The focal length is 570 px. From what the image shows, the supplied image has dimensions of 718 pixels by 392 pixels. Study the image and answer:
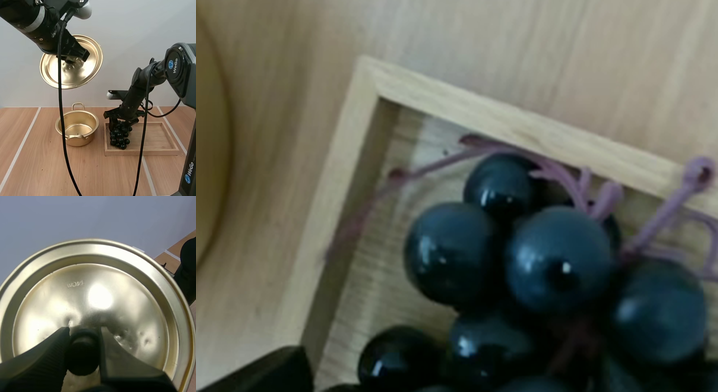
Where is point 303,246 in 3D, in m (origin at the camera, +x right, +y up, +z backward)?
(-0.037, -0.012, -0.143)

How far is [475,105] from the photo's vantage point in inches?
4.96

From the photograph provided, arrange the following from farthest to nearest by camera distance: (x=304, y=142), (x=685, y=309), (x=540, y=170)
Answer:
1. (x=304, y=142)
2. (x=540, y=170)
3. (x=685, y=309)

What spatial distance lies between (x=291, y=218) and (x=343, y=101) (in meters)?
0.037

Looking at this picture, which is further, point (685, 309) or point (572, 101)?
point (572, 101)

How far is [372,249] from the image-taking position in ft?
0.489

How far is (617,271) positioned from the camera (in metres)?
0.107

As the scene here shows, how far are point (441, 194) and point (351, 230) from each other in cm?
2.3

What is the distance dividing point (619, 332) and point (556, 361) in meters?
0.015

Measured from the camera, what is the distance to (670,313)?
0.329ft

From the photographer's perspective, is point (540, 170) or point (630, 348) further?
point (540, 170)

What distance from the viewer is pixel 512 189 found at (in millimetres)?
117

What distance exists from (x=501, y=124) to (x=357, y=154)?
3.4 cm

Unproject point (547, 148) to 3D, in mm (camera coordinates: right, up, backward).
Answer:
(20, 10, -121)

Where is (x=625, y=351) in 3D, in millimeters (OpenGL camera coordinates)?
(32, -29, -103)

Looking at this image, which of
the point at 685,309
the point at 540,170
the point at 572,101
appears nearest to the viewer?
the point at 685,309

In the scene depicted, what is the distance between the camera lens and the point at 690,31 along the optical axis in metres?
0.133

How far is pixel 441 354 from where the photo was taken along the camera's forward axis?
128 mm

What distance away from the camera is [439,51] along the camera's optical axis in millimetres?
154

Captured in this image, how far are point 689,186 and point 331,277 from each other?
0.286 feet

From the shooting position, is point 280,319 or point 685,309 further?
point 280,319

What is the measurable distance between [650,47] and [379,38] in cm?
7.2

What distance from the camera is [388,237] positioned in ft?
0.486
